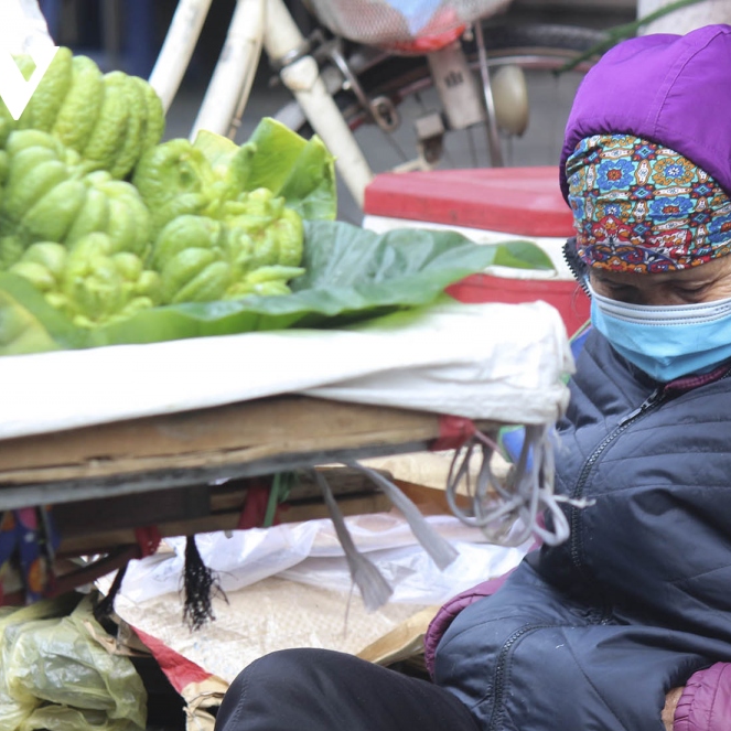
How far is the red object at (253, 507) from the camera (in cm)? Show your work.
Opposite edges: (263, 479), (248, 529)
True size ≈ 3.4 cm
Size in the image = √((263 − 248)² + (529 − 479)²) = 52 px
Focal length ≈ 3860 px
Depth = focal length × true size ÷ size in the image = 3860 × 3.4 ÷ 52 = 252.4 cm
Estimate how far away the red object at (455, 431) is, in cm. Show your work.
Opposite edges: (428, 449), (473, 422)
True size ≈ 3.4 cm
Size in the image = √((473 − 428)² + (449 − 422)²) = 52 px
Depth = focal length × true size ÷ size in the image = 3860 × 3.4 ÷ 52 = 252.4 cm
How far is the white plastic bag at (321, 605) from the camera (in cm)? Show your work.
Opposite edges: (115, 608), (523, 556)
True size ≈ 35.9 cm
Size in the image = √((523 − 115)² + (608 − 556)²) = 411 px
Depth = focal length × true size ÷ size in the image = 3860 × 35.9 ÷ 411 = 337.2 cm
